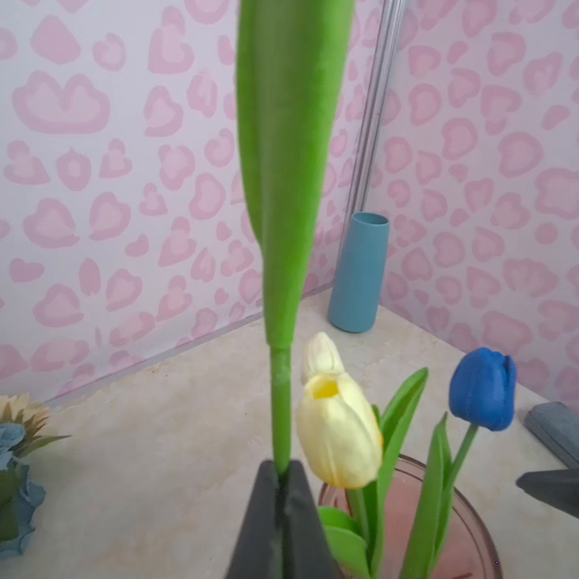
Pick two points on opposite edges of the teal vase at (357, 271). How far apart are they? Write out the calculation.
Actual span ~ 8.8 cm
Endpoints: (337, 268), (383, 276)
Apparent span = sqrt((383 - 337)**2 + (276 - 268)**2) = 47 px
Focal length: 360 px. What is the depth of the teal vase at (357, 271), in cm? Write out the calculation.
Distance = focal length * actual span / apparent span = 360 * 8.8 / 47 = 67.4 cm
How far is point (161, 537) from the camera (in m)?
0.387
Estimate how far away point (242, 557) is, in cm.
6.4
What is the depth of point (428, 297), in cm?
82.6
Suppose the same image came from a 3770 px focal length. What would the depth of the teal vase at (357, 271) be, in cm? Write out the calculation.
Distance = focal length * actual span / apparent span = 3770 * 8.8 / 47 = 705.9 cm
